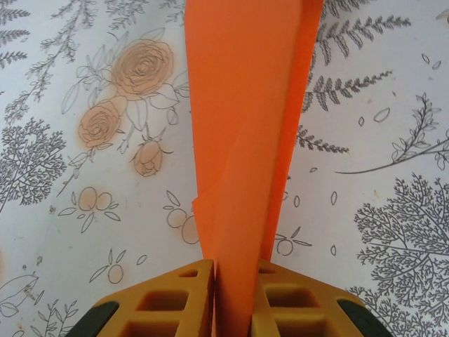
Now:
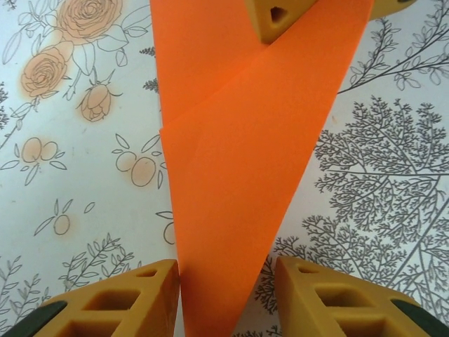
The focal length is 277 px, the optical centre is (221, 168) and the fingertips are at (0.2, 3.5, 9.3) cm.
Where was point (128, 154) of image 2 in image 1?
[179, 211]
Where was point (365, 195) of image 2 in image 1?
[406, 271]
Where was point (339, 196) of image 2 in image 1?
[380, 269]
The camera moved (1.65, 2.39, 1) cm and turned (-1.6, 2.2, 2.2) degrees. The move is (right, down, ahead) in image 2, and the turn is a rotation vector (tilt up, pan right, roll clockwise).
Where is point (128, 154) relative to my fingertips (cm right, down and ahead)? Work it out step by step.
In image 1: (179, 211)
Lens distortion: small
With the camera's turn undone = (179, 211) rotated by (1.6, -2.2, -2.2) degrees = (170, 205)
Shift in y = 205 − 154 = 51 px
Pixels from centre = 205 − 168 = 37 px
Depth = (focal length × move down − pixels from centre × move ahead) / shift = (277 × 2.39 − 37 × 1) / 51 = (662.03 − 37) / 51 = 625.03 / 51 = 12.3 cm
Right of the camera = (x − centre x) × depth / focal length = (128 − 221) × 12.3 / 277 = -4.1 cm
Down from the camera = (y − centre y) × depth / focal length = (154 − 168) × 12.3 / 277 = -0.6 cm
Offset = (right, down, depth) − fingertips = (-4.1, -0.6, 12.3) − (0.2, 3.5, 9.3) = (-4.3, -4.1, 3.0) cm
Between the fingers? no
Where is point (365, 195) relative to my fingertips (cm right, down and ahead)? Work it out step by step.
In image 1: (406, 271)
Lens distortion: small
With the camera's turn undone = (406, 271) rotated by (1.6, -2.2, -2.2) degrees = (393, 253)
Shift in y = 253 − 195 = 58 px
Pixels from centre = 253 − 168 = 85 px
Depth = (focal length × move down − pixels from centre × move ahead) / shift = (277 × 2.39 − 85 × 1) / 58 = (662.03 − 85) / 58 = 577.03 / 58 = 9.9 cm
Right of the camera = (x − centre x) × depth / focal length = (365 − 221) × 9.9 / 277 = 5.1 cm
Down from the camera = (y − centre y) × depth / focal length = (195 − 168) × 9.9 / 277 = 1.0 cm
Offset = (right, down, depth) − fingertips = (5.1, 1.0, 9.9) − (0.2, 3.5, 9.3) = (4.9, -2.5, 0.6) cm
Between the fingers? no
